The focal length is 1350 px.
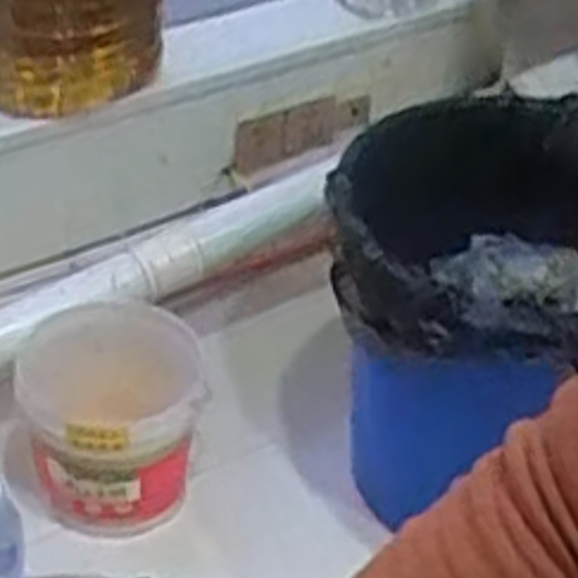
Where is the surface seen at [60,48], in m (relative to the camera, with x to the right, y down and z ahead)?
(-0.300, -0.317, 1.763)

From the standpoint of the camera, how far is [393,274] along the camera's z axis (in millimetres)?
1427

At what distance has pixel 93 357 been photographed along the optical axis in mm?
1799

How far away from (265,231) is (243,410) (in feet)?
0.861

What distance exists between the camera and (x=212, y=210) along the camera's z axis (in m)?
1.938

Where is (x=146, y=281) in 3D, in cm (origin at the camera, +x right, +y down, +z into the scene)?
(-19.8, -1.0, 186.2)

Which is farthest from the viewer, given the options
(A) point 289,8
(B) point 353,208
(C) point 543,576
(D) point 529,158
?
(A) point 289,8

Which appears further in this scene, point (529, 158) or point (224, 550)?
point (224, 550)

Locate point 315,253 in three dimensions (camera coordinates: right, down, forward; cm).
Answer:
(4.0, -5.6, 212.9)

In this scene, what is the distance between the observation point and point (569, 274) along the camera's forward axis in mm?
1781

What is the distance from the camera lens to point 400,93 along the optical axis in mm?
2116

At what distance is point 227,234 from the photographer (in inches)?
76.11

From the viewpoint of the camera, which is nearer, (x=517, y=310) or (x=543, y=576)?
(x=543, y=576)

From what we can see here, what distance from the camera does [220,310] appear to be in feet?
6.657

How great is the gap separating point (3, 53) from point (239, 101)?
0.400m

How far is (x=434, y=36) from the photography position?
6.806 feet

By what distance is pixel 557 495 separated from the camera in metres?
0.387

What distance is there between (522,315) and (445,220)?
0.418 metres

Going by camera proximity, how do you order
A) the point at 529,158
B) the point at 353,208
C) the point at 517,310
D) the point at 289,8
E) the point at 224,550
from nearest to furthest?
the point at 517,310 < the point at 353,208 < the point at 529,158 < the point at 224,550 < the point at 289,8

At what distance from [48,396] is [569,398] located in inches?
55.65

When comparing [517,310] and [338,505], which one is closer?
[517,310]

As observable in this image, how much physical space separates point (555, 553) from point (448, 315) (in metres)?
1.008

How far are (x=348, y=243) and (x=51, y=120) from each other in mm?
545
